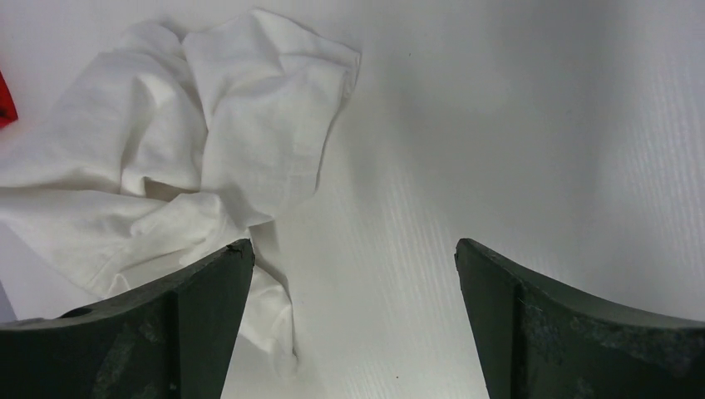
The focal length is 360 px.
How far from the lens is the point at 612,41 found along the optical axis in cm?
17.5

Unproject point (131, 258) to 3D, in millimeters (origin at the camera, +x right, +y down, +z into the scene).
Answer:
(-142, 35, 226)

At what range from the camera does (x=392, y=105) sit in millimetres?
230

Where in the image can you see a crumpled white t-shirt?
[183,133]

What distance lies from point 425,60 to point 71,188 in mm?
228

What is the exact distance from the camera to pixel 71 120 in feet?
0.699

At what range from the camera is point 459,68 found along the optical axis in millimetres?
208

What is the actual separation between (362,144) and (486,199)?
0.290ft

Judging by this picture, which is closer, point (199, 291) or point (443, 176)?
point (199, 291)

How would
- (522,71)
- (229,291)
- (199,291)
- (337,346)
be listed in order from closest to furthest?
(199,291)
(229,291)
(522,71)
(337,346)

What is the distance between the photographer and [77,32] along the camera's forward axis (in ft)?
1.139

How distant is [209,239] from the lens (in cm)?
23.4

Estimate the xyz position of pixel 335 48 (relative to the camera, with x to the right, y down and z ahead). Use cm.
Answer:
(-1.4, -10.3, 23.7)

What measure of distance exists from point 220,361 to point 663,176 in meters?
0.218

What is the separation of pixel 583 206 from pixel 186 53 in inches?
11.87

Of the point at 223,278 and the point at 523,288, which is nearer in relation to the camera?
the point at 523,288

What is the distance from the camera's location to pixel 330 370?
0.310m

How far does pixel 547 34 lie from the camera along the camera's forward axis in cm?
18.5
